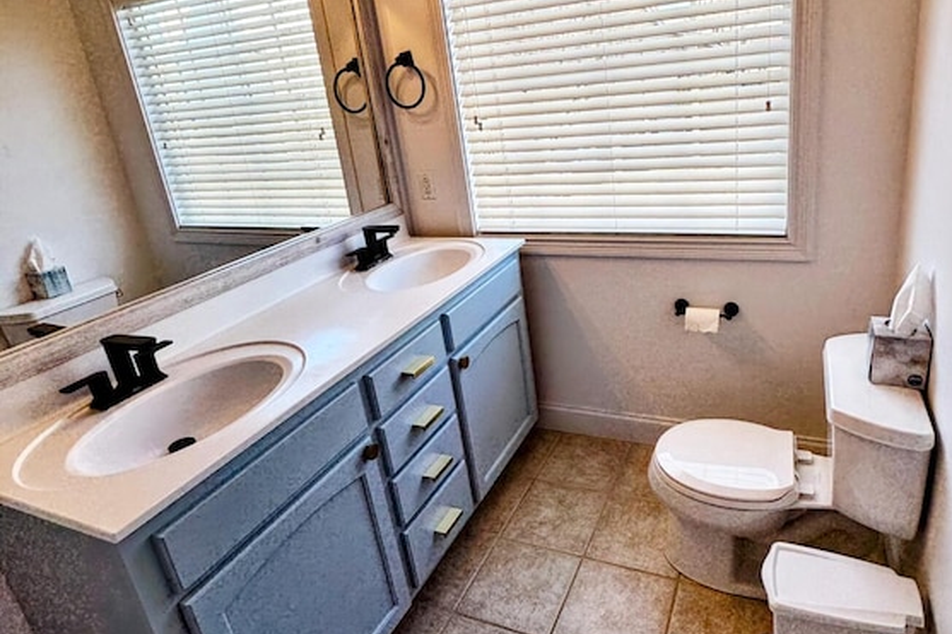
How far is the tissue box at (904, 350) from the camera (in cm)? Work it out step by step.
Edge pixels: (886, 317), (886, 386)
Actual size ≈ 16.2 cm
Size in the image = 386 - 317 = 69 px
Focal length ≈ 560 px
Depth = focal length · actual size / size in the image = 560 · 16.2 / 69 = 131.5 cm
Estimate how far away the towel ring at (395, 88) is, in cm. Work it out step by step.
Edge pixels: (407, 50), (407, 112)
Actual size ≈ 23.7 cm
Size in the image = 112 - 50 = 62 px
Depth = focal length · actual size / size in the image = 560 · 23.7 / 62 = 214.1 cm
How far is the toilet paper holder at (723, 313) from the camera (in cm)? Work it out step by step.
Edge pixels: (672, 307), (739, 312)
Actual size ≈ 24.5 cm
Size in the image = √((739 - 672)² + (312 - 307)²) = 67 px
Depth = focal length · actual size / size in the image = 560 · 24.5 / 67 = 204.8 cm
